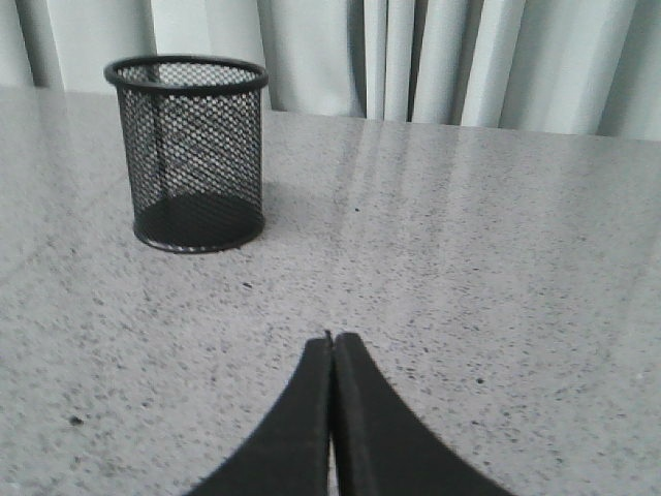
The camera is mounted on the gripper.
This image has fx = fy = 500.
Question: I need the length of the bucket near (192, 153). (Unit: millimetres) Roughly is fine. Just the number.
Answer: 126

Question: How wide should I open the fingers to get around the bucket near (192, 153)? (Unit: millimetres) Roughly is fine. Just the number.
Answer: 74

